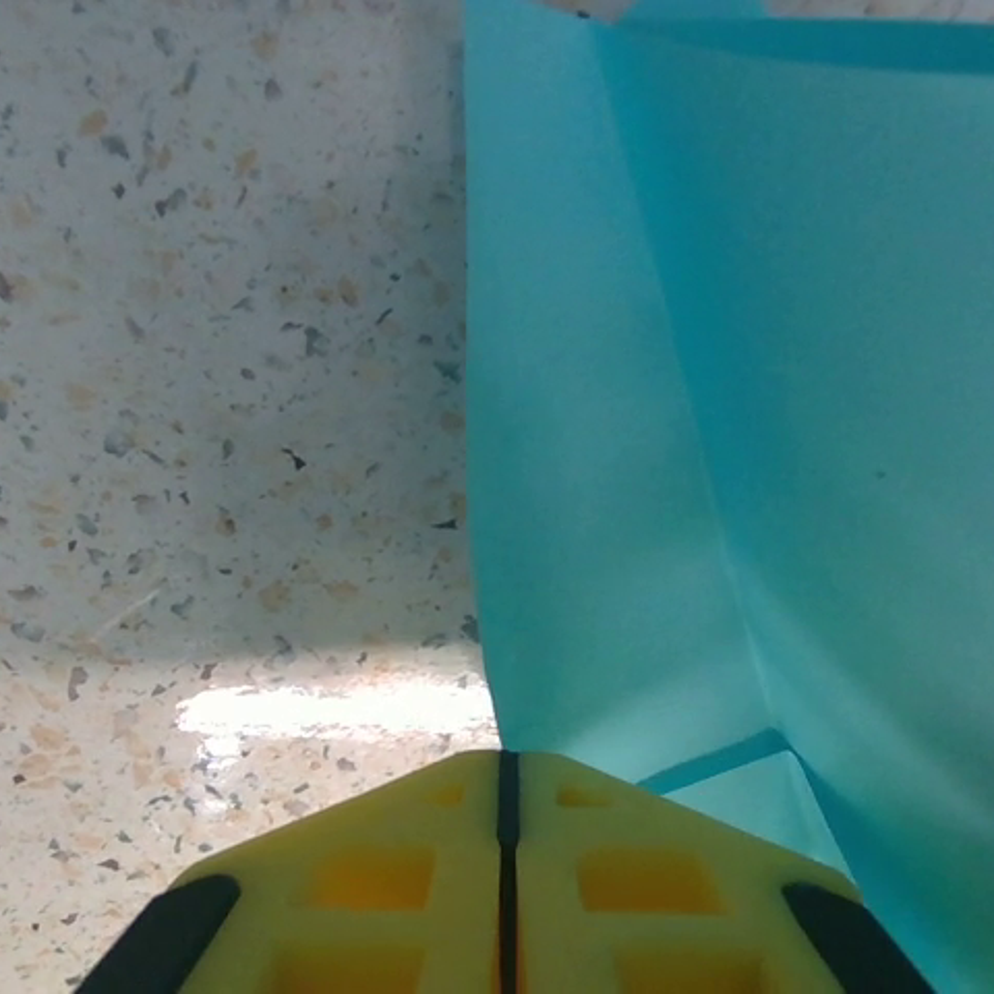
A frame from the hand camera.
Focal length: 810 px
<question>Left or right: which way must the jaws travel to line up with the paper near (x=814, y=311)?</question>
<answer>right</answer>
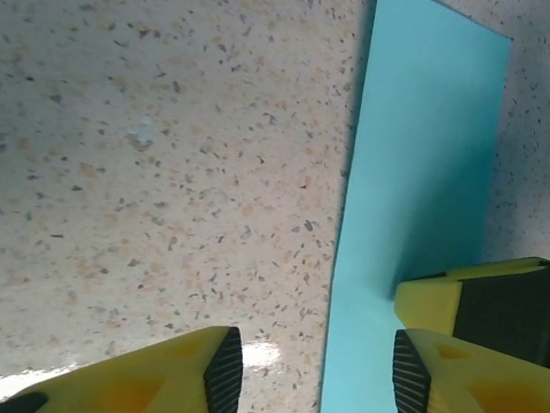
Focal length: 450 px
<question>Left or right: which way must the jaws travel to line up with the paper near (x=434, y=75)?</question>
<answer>right</answer>
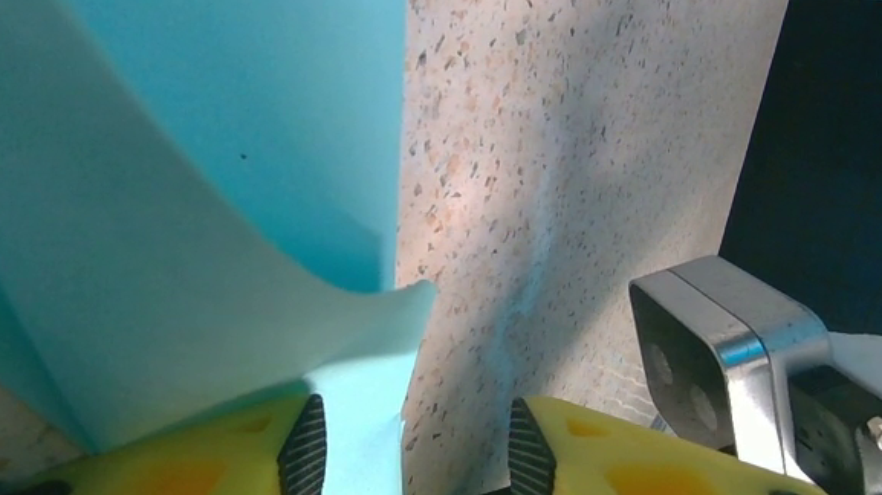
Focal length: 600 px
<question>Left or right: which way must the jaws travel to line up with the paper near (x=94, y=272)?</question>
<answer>left</answer>
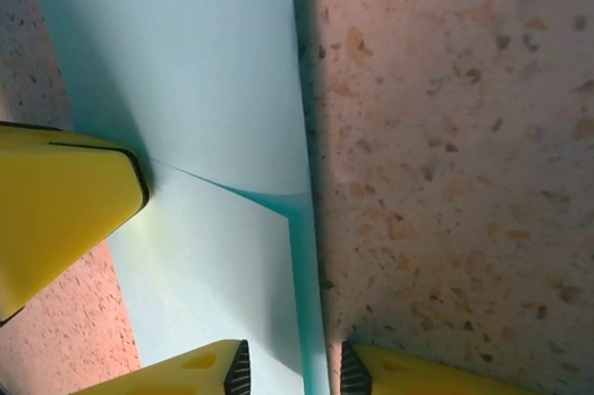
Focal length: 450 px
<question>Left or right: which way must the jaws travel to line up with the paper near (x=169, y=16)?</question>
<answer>left</answer>
